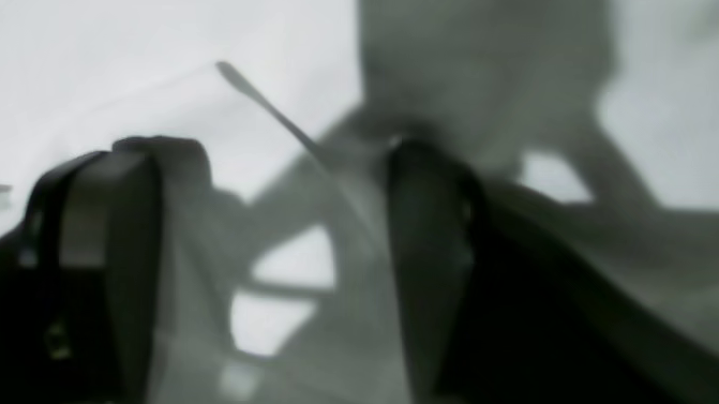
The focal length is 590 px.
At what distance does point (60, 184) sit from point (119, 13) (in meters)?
0.052

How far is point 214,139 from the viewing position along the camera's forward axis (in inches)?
4.33

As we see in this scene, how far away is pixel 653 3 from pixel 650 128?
0.074 ft

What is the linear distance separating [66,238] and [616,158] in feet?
0.315

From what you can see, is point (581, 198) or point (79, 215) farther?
point (581, 198)

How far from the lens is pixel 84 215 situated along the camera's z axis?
77 mm

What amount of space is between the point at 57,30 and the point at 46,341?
6.8 centimetres

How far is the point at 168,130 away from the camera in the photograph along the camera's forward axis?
0.363 ft

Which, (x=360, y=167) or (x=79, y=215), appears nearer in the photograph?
(x=79, y=215)

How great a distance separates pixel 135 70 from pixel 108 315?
0.180 ft

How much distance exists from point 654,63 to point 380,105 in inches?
1.96

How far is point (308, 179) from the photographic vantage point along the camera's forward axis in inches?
4.35

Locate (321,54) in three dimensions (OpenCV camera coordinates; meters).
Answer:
(-0.008, -0.028, 0.113)

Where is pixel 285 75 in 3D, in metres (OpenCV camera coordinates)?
(-0.015, -0.024, 0.113)

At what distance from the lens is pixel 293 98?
4.43 inches

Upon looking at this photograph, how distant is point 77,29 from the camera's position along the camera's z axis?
0.114 m

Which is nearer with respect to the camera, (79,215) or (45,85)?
(79,215)

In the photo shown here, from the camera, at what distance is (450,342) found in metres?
0.092

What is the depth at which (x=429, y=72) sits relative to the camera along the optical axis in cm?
11.4

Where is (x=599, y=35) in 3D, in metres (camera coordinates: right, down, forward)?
(0.043, -0.031, 0.116)

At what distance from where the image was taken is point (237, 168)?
11.0 centimetres
